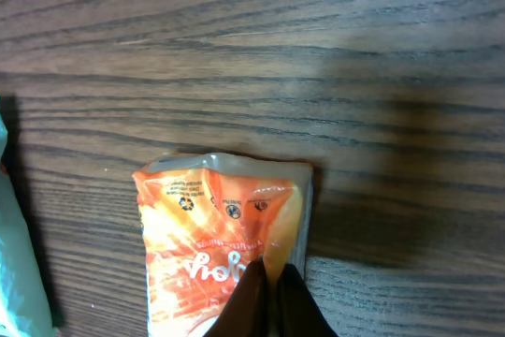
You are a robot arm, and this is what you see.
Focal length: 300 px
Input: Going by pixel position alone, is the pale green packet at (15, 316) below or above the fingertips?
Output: below
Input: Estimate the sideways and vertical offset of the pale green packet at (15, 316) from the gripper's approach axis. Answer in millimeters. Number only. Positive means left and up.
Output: (+115, -44)
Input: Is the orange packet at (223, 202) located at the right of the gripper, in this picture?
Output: no
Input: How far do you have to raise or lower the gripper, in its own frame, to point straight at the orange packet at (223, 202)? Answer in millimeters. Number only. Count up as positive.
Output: +24
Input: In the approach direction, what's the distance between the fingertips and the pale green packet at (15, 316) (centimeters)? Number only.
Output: 2.1
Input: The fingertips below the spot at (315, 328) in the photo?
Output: no
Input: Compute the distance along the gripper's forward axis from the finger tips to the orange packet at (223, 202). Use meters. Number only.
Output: 0.005
